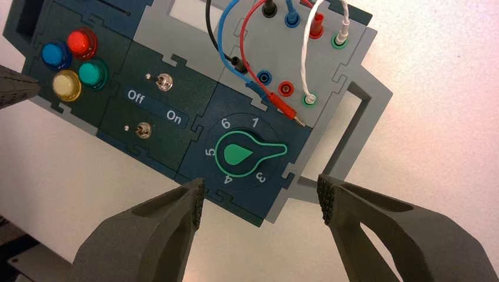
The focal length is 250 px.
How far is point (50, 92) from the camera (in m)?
0.268
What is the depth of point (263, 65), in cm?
22.6
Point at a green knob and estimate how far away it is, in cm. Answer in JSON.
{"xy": [242, 154], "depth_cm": 21.5}
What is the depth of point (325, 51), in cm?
21.5
